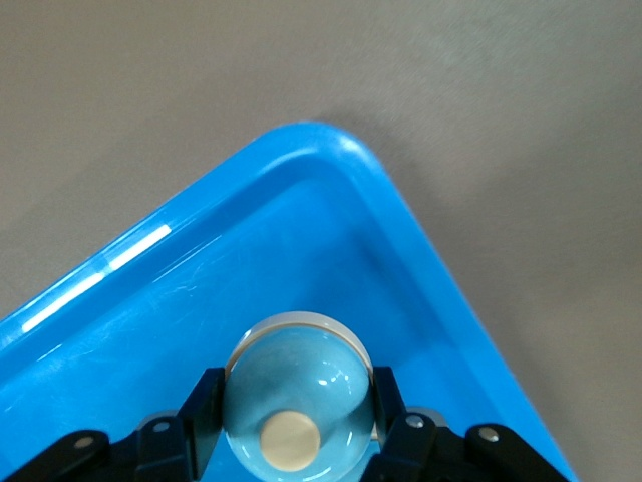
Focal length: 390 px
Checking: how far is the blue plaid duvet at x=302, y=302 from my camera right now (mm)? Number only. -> blue plaid duvet not visible
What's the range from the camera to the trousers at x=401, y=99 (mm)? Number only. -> trousers not visible
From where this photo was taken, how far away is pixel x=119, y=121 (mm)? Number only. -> 197
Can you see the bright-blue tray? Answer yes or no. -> yes
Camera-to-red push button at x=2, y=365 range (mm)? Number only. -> not in frame
